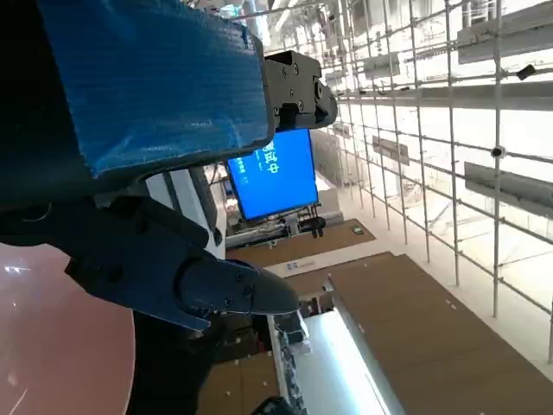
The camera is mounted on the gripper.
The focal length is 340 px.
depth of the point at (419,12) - 3.41 metres
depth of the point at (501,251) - 3.29 metres
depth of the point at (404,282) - 3.52 metres
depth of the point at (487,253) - 3.46 metres
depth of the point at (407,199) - 4.61 metres
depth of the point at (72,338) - 0.32 metres
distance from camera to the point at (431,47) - 3.39 metres
